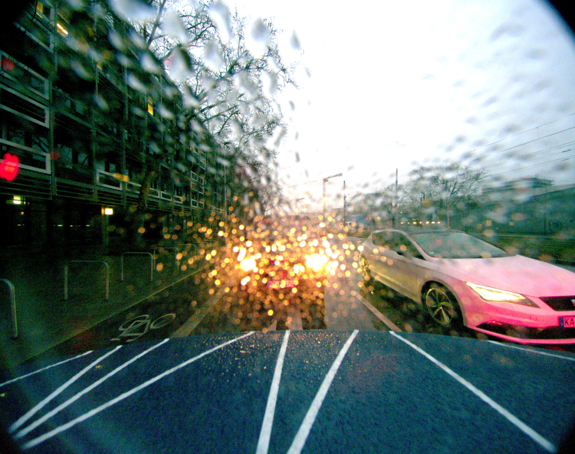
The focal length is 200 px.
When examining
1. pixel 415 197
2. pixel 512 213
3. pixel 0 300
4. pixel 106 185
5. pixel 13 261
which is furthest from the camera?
pixel 415 197

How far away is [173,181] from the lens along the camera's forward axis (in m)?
23.6

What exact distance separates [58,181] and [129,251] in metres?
5.78

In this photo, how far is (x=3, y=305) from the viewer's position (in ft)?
14.5

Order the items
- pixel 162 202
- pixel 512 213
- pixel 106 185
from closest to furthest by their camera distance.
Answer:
1. pixel 106 185
2. pixel 162 202
3. pixel 512 213

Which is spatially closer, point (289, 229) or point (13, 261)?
point (289, 229)

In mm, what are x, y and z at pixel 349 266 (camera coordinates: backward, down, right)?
(-7926, 1462, 2377)

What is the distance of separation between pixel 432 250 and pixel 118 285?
26.9 feet

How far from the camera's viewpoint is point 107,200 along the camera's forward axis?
14546 millimetres

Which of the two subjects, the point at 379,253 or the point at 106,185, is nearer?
the point at 379,253

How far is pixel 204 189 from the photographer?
110ft

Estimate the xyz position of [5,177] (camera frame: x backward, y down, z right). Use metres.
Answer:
(-9.93, -2.54, -13.91)

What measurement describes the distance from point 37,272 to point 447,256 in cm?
1298

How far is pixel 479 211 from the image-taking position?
43622 millimetres

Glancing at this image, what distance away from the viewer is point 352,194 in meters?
38.1

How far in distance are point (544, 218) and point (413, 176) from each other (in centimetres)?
2834

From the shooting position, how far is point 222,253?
1336cm

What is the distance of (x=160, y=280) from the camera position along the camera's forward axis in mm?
6512

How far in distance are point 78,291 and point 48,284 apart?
160cm

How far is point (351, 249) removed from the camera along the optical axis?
538 inches

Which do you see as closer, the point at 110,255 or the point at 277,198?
the point at 110,255

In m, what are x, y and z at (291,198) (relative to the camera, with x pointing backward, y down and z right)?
(-63.26, -9.66, 0.79)

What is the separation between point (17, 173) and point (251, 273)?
13925 millimetres
